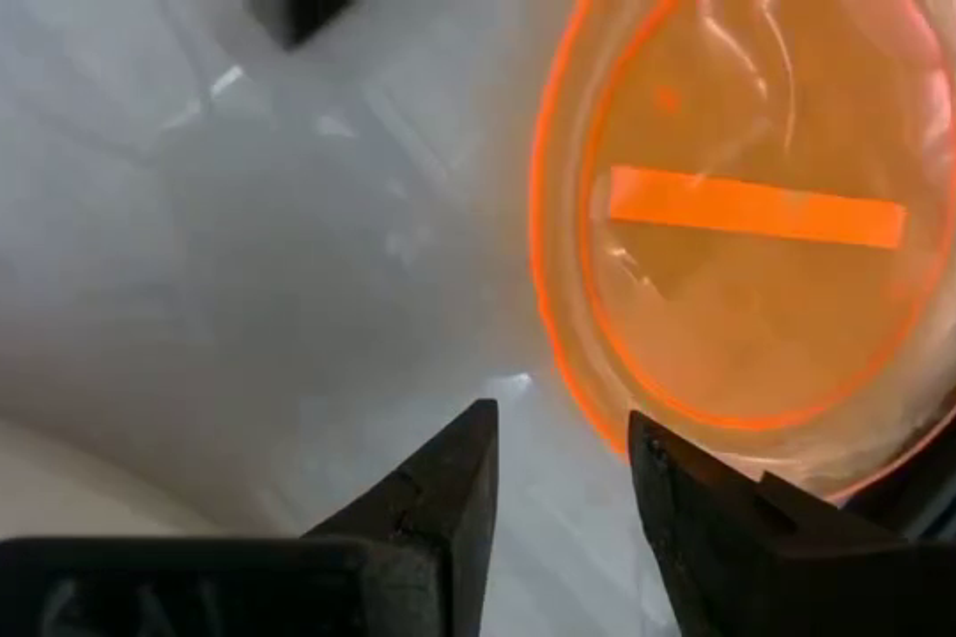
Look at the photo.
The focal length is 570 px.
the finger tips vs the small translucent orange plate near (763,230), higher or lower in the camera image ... lower
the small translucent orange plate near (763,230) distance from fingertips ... 8 cm
